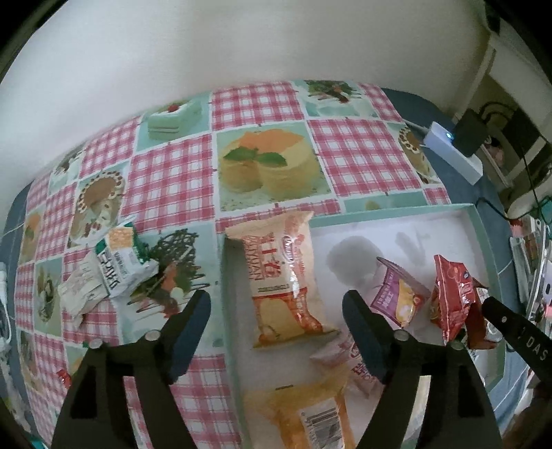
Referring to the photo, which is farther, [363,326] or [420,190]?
[420,190]

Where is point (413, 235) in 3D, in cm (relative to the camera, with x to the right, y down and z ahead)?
(14.6, -0.3, 18.9)

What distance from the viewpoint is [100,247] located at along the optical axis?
0.526ft

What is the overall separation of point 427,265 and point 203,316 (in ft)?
0.687

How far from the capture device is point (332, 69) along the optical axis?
0.274 meters

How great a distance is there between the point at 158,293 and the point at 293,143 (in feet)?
0.716

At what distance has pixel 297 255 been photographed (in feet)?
0.467

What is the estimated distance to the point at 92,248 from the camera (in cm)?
19.0

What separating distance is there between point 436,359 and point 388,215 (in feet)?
0.487

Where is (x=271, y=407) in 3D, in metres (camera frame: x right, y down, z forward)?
(-0.002, 0.115, 0.109)

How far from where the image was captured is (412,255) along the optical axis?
182 millimetres

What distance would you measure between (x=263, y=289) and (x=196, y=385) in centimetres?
11.3

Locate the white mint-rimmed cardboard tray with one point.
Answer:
[481,221]

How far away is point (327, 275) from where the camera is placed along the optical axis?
177mm

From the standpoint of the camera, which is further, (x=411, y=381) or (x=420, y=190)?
(x=420, y=190)

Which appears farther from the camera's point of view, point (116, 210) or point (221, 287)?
point (116, 210)

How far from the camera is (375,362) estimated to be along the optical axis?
0.066 metres

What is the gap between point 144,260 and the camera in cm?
16.8
